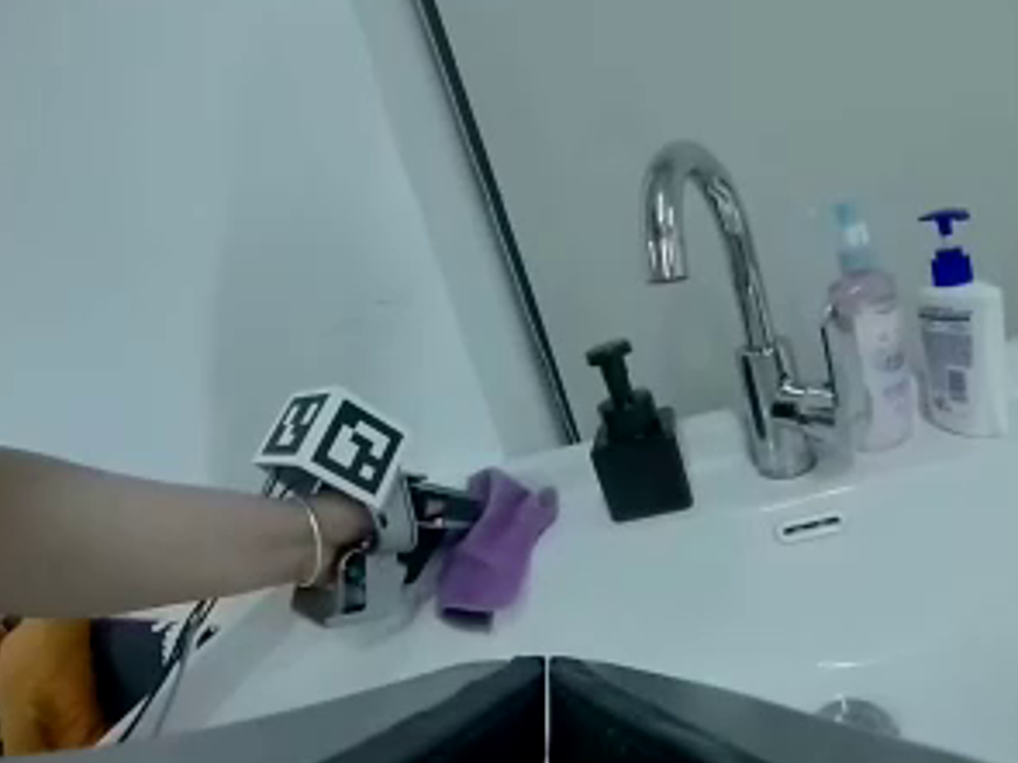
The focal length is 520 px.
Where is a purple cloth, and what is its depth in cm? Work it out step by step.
Position in the image: (484, 571)
Edges: (470, 620), (518, 483)
Apparent size = √((518 - 470)² + (620 - 483)²) = 145 px
Physical size ≈ 12.3 cm
Distance from the camera = focal length × physical size / apparent size = 520 × 12.3 / 145 = 44.1 cm
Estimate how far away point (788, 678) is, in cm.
29.4
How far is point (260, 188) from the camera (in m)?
0.507
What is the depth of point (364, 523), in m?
0.351
